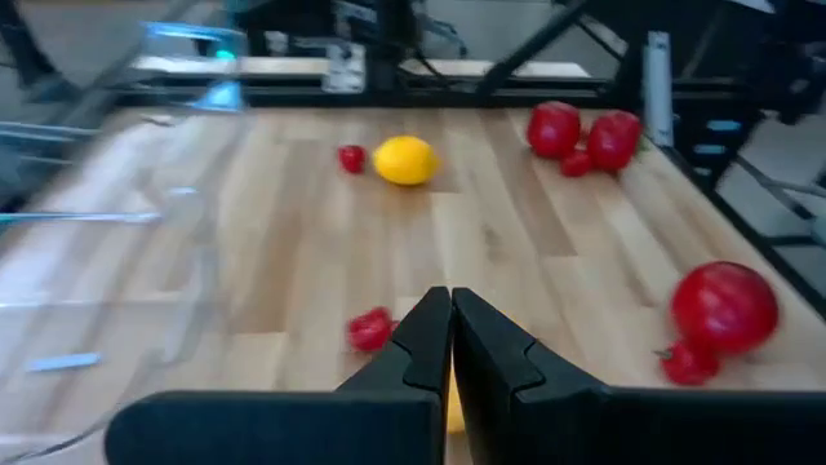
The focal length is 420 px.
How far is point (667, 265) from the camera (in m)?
0.39
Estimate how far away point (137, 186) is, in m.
0.44
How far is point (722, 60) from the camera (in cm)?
64.9
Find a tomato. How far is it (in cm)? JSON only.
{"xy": [724, 302], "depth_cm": 29.1}
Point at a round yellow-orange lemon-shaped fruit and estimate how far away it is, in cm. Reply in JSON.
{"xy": [405, 160], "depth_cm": 43.2}
